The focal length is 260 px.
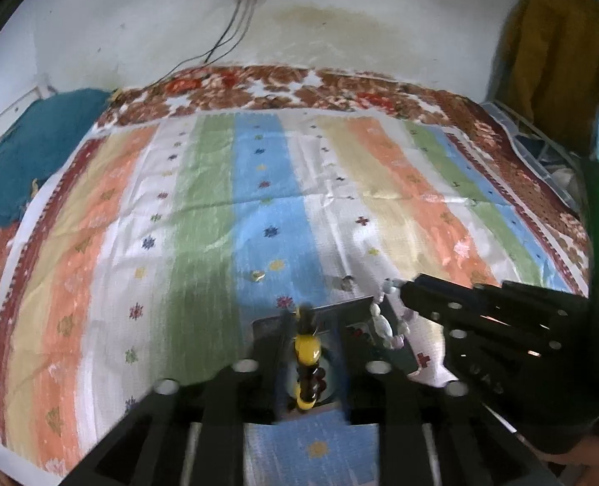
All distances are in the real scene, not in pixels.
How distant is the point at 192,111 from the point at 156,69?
0.352 metres

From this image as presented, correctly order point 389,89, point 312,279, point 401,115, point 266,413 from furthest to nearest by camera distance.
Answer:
point 389,89
point 401,115
point 312,279
point 266,413

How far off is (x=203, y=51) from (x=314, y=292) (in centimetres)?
93.6

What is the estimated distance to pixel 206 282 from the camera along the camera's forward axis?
310 millimetres

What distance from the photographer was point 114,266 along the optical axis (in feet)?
0.987

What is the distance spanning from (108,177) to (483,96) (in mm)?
1597

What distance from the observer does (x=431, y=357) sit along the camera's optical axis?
0.252 meters

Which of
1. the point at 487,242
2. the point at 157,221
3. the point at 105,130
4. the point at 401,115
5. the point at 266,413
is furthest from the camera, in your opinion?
the point at 401,115

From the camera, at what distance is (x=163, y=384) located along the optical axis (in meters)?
0.063

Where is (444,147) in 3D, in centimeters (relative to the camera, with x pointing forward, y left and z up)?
(68.8, -45.9, 31.3)

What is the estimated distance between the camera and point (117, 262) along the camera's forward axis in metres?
0.305

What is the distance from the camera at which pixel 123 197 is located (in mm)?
397

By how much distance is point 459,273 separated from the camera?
365 millimetres

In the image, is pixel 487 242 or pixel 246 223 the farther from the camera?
pixel 487 242

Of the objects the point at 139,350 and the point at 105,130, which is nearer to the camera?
the point at 139,350

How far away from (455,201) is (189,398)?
1.942ft

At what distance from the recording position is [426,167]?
0.580 meters

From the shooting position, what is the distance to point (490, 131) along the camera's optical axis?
83.4 centimetres

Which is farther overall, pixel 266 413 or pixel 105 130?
pixel 105 130

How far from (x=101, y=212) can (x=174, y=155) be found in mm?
203

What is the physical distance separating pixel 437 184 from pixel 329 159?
260 millimetres

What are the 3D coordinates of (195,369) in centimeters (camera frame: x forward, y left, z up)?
(23.2, 11.1, -13.1)

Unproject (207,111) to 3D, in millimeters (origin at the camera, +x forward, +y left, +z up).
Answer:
(652, 274, 389)
